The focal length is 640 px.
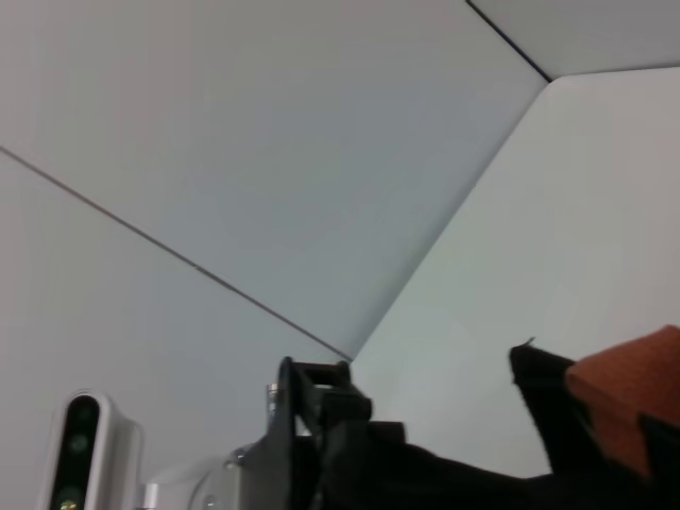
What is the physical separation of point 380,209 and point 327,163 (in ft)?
0.279

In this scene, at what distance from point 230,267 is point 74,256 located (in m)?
0.158

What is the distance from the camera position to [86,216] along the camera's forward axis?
66.0 centimetres

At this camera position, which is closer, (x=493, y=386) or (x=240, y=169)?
(x=493, y=386)

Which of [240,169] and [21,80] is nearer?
[21,80]

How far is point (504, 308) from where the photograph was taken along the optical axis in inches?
22.95

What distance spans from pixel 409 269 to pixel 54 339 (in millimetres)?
400

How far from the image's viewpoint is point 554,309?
53.0 centimetres

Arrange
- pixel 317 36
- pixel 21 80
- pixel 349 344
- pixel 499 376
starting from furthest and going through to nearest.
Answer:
pixel 349 344
pixel 317 36
pixel 21 80
pixel 499 376

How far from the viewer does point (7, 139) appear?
622 mm

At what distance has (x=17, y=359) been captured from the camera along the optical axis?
669mm

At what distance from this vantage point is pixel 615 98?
0.632 metres

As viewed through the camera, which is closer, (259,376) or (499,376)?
(499,376)

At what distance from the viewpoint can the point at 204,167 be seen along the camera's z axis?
0.686m

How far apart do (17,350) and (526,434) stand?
50.8 centimetres

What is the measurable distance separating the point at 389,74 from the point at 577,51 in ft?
0.650

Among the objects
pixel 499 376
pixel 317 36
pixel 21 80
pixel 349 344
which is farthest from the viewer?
pixel 349 344

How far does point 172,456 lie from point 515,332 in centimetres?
42.8

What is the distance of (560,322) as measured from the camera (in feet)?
1.695

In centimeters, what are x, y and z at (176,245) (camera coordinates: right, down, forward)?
(-18.4, -1.2, 69.6)

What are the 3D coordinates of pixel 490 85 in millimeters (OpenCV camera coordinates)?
(167, -200, 757)

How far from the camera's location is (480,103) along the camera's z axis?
2.488 feet

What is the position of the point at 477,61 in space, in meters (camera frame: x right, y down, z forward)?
(0.150, -0.226, 0.747)
